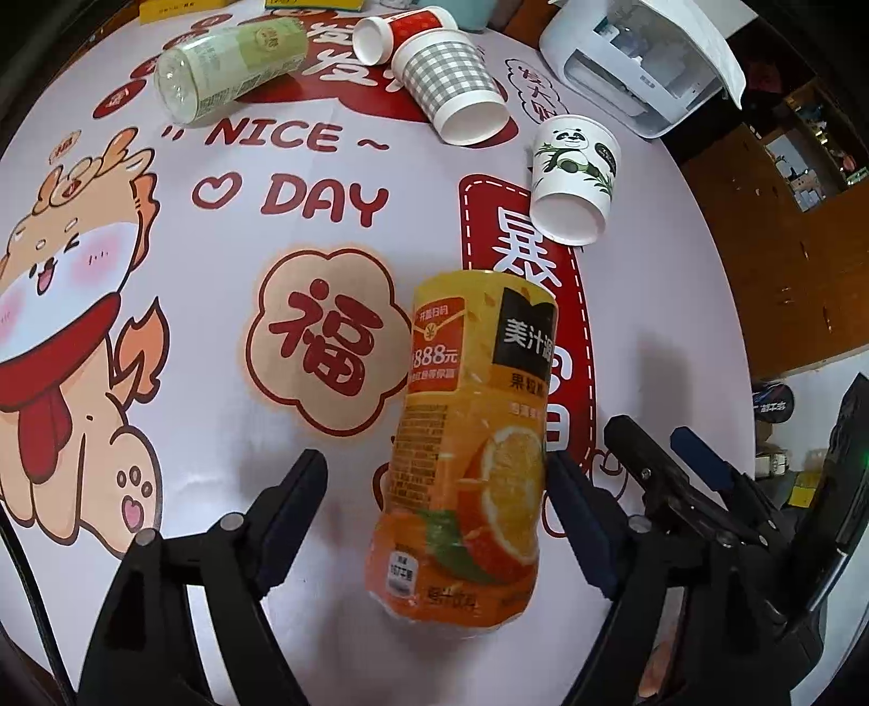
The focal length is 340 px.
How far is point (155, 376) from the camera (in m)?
0.113
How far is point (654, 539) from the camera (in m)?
0.063
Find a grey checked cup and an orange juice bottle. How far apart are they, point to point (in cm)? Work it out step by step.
Grey checked cup: at (450, 87), depth ~ 16.2 cm
Orange juice bottle: at (472, 451), depth ~ 9.7 cm
Gap in the image plane ~ 20.9 cm
Depth gap = 16.2 - 9.7 = 6.5 cm
Straight-line distance = sqrt(gap in the image plane**2 + depth gap**2) = sqrt(20.9**2 + 6.5**2) = 21.9 cm
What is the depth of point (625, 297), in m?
0.240
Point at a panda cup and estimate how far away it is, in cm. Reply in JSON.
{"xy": [574, 177], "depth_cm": 17.0}
